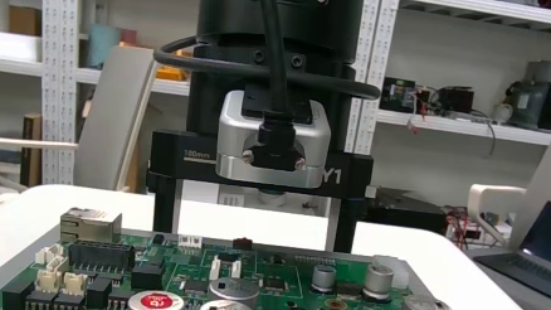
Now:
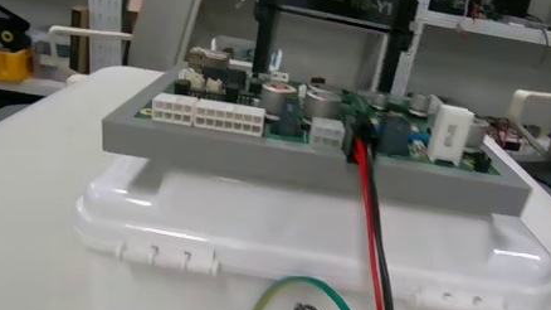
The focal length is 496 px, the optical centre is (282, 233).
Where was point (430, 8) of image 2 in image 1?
[381, 107]
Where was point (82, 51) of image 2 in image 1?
[34, 157]
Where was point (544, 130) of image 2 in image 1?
[501, 217]
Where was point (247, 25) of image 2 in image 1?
hidden
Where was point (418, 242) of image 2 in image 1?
out of view
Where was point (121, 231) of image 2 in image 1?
out of view
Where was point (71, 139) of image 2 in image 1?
out of view
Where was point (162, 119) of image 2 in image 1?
out of view
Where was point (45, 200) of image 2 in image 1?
out of view
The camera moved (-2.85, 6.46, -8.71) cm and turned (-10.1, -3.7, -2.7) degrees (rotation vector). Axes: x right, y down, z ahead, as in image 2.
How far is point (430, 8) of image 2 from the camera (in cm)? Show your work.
Same point in image 1: (381, 107)
Lens distortion: small
Without the rotation = (381, 107) rotated by (10.1, 3.7, 2.7) degrees = (431, 12)
Shift in y = 12 − 8 = 4 px, too small to triangulate
Depth ≈ 231.1 cm
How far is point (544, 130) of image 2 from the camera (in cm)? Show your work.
Same point in image 1: (501, 217)
Lens distortion: small
Without the rotation = (501, 217) rotated by (10.1, 3.7, 2.7) degrees = (548, 138)
Shift in y = 138 − 130 = 8 px, too small to triangulate
Depth ≈ 179.3 cm
